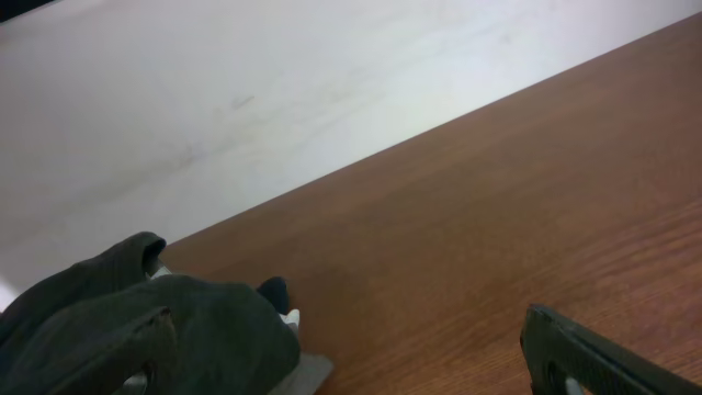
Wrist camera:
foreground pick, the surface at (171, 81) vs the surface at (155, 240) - the surface at (155, 240)
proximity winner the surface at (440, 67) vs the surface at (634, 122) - the surface at (634, 122)
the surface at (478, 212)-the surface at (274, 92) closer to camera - the surface at (478, 212)
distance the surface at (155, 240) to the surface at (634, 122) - 55 cm
